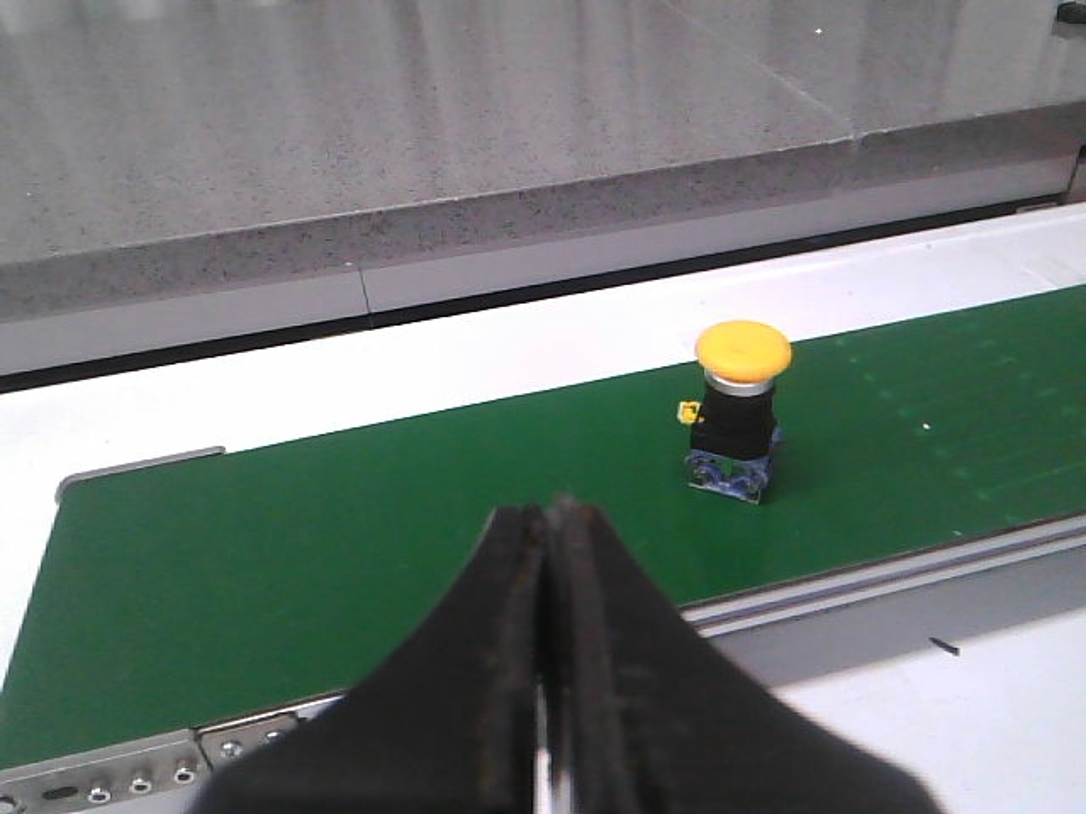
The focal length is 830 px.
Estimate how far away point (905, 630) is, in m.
0.386
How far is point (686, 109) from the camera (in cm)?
68.0
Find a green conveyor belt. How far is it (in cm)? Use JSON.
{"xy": [209, 589], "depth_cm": 34.7}
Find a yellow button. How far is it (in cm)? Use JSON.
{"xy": [744, 351], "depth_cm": 32.4}
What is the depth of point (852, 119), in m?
0.641
